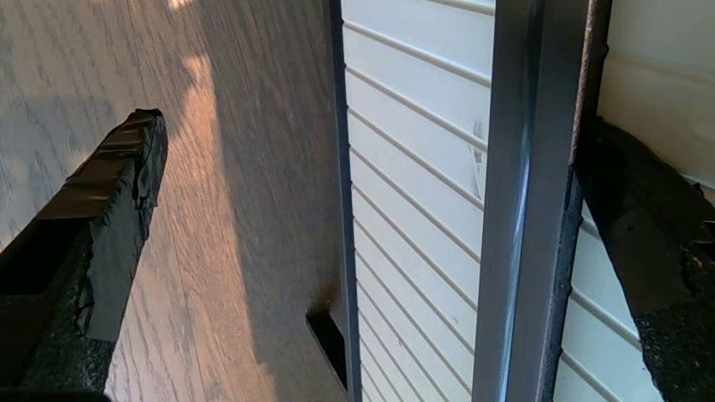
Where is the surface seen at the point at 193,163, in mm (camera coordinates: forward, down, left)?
(378, -26, 115)

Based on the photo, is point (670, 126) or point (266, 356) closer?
point (670, 126)

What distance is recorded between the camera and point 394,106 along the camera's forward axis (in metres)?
0.224

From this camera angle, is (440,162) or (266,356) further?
(266,356)

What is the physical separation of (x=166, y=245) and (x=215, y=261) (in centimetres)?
4.0

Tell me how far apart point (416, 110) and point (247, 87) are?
0.197 metres

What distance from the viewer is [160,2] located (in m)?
0.325

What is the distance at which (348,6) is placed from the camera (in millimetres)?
244

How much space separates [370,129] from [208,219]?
19.4cm

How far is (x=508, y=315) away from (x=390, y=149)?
0.094 m

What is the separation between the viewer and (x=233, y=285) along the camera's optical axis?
43.5 centimetres

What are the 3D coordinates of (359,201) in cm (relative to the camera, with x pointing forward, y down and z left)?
(29.1, 0.0, 0.0)

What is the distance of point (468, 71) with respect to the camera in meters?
0.167

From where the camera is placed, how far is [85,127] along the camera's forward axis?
337 millimetres

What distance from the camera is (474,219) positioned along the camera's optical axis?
0.183 m

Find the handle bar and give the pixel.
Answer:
(533,110)

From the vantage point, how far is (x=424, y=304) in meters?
0.242

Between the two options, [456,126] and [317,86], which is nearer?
[456,126]
